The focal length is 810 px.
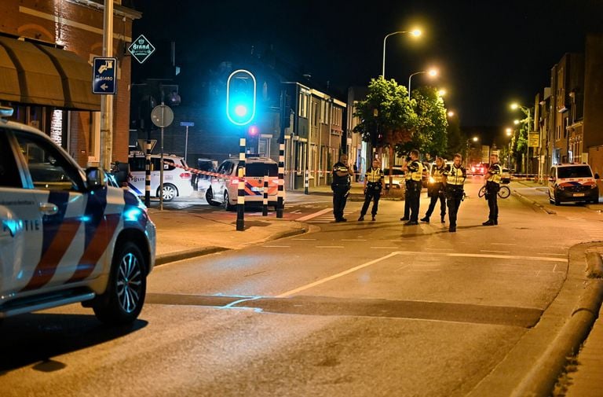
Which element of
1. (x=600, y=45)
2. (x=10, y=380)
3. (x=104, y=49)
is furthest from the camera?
(x=600, y=45)

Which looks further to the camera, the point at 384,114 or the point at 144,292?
the point at 384,114

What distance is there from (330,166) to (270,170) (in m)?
29.1

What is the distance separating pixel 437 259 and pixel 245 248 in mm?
3866

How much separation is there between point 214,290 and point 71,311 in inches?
79.8

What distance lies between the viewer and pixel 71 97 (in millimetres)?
19062

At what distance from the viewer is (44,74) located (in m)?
18.4

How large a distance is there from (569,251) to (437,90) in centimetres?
5264

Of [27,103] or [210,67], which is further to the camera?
[210,67]

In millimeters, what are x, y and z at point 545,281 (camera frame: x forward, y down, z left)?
(11203, 1144, -3384)

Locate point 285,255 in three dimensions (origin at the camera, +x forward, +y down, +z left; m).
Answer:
(14.11, 0.99, 0.28)

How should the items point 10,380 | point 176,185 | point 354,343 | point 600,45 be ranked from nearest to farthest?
point 10,380 < point 354,343 < point 176,185 < point 600,45

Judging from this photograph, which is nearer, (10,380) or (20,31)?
(10,380)

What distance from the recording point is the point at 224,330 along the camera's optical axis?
302 inches

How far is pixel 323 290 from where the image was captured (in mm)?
10102

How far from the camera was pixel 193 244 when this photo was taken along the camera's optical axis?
15.2 metres

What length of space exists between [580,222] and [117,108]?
1387 centimetres

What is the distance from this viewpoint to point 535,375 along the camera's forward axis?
580cm

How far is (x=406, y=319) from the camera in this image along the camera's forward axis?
8.25 m

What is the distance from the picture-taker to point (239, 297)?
31.4 feet

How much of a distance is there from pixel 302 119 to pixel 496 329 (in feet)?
128

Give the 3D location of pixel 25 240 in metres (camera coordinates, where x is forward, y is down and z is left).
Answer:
(6.26, 0.32, 2.14)

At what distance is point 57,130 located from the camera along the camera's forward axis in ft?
69.5
